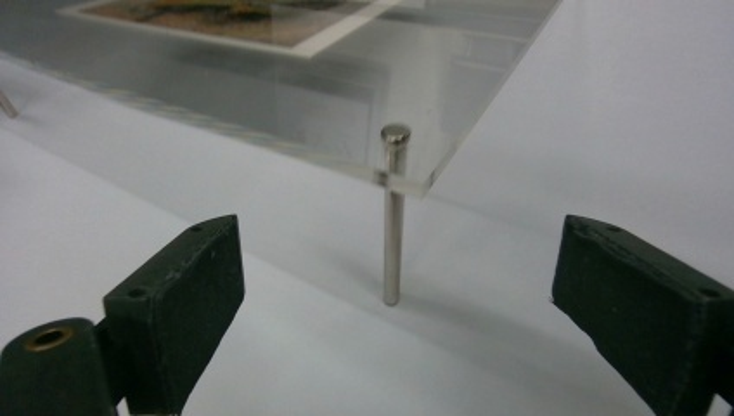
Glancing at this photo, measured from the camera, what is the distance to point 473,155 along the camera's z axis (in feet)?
0.570

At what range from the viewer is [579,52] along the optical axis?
0.666 ft

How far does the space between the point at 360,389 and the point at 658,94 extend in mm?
188

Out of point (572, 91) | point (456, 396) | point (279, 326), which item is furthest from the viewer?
point (572, 91)

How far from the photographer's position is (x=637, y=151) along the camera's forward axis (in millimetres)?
161

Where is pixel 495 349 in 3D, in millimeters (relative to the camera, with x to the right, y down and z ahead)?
(43, 47, 125)

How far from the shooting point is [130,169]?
207 mm

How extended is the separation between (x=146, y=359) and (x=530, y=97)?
0.192m

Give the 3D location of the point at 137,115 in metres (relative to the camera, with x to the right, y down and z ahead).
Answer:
(-0.144, -0.058, 0.236)

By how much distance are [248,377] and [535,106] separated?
174 millimetres

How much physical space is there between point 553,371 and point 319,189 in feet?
0.383

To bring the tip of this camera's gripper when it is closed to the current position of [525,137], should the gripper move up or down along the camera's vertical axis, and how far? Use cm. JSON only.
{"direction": "up", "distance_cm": 3.9}

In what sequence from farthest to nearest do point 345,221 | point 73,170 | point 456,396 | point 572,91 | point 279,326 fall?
1. point 73,170
2. point 572,91
3. point 345,221
4. point 279,326
5. point 456,396

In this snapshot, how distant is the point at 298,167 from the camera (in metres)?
0.187

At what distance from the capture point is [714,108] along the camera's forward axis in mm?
167

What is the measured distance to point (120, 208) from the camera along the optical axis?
0.191 metres

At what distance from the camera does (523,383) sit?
11.8cm

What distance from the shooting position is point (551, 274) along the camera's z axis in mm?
136

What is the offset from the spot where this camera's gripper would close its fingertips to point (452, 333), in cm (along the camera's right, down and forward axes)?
(2.1, 3.7, 1.8)

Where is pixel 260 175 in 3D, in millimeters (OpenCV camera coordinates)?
(-53, -16, 188)

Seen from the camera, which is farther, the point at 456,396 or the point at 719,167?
the point at 719,167

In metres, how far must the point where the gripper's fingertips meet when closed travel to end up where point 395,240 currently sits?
0.014

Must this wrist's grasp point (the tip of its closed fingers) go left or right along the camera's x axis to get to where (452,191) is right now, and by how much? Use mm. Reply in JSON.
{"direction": "right", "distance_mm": 29}

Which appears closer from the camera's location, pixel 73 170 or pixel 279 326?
pixel 279 326

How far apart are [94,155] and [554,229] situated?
0.815ft

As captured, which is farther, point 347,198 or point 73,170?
point 73,170

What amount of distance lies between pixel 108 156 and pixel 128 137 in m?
0.016
